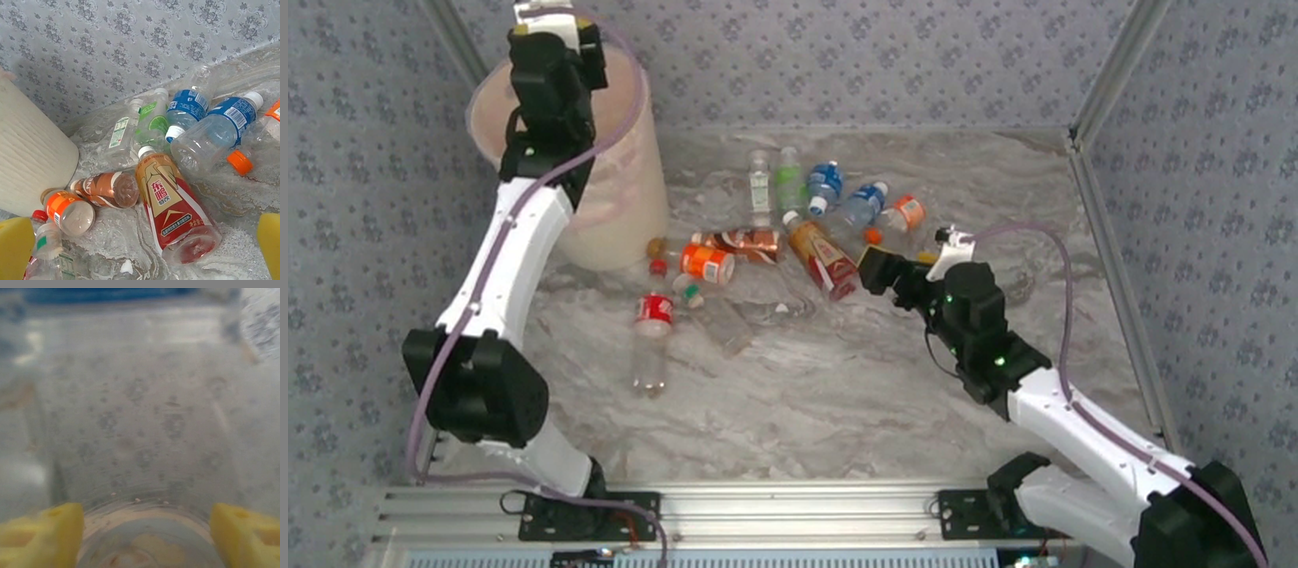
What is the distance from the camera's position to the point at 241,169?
0.908 ft

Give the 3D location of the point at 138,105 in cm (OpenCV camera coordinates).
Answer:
(-0.4, -7.3, 49.1)

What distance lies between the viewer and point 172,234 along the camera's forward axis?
23.6 centimetres

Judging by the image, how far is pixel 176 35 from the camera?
1.625 feet

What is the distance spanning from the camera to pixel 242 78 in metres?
0.423

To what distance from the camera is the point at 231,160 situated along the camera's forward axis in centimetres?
28.2

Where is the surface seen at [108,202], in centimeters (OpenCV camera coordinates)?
(-4.8, 9.5, 34.7)

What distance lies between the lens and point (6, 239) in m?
0.078

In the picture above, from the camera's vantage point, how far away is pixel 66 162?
52.6 centimetres

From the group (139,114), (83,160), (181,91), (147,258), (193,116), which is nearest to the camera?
(147,258)

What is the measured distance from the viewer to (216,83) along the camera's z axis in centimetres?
42.2

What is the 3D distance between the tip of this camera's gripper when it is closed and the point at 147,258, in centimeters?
24.6

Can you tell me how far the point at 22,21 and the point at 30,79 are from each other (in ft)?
0.607

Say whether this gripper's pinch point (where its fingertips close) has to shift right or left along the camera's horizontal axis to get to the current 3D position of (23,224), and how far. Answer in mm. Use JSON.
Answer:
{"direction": "left", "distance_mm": 47}

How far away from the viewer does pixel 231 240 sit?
0.262m

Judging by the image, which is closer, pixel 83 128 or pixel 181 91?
pixel 181 91

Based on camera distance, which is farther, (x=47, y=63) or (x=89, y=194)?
(x=47, y=63)

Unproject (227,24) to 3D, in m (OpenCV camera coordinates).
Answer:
(0.178, -0.234, 0.455)

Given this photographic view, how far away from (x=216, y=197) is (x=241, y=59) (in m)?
0.304

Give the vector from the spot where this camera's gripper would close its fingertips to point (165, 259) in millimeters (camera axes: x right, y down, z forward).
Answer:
(26, 93, 149)

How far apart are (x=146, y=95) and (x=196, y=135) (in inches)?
12.11

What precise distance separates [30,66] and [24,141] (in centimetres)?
31.5

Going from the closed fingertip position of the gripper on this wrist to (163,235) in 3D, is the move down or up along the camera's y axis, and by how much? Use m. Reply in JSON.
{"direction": "down", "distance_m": 0.066}

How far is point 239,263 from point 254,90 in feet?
0.904

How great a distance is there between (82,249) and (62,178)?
0.591ft

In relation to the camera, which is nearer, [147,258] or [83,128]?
[147,258]

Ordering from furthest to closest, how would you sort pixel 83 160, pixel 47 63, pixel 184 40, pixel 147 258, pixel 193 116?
pixel 47 63 → pixel 83 160 → pixel 184 40 → pixel 193 116 → pixel 147 258
